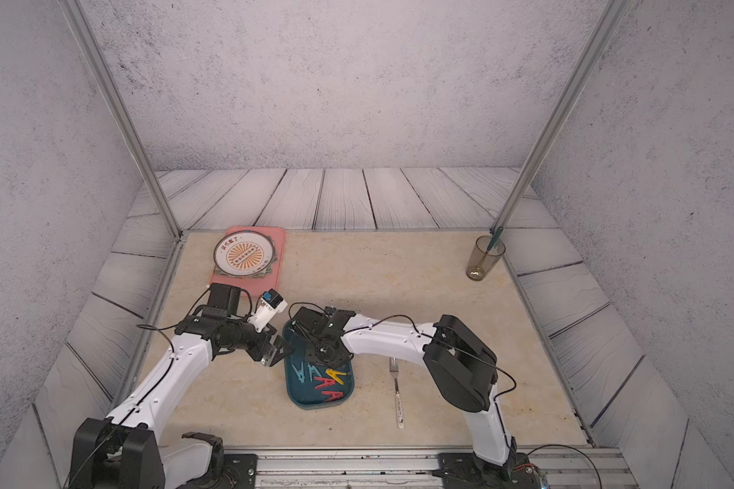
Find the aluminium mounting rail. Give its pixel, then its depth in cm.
(397, 471), 75.9 cm
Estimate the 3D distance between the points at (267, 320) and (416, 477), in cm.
47.8
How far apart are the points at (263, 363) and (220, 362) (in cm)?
24.8
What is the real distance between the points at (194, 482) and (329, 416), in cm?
31.9
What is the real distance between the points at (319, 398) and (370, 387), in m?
0.134
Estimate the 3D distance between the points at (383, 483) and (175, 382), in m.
0.523
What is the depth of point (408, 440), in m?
0.798
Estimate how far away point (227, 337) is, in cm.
63.5
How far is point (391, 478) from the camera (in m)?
0.742
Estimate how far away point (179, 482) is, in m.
0.548
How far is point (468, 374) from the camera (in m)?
0.506
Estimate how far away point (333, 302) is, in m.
1.048
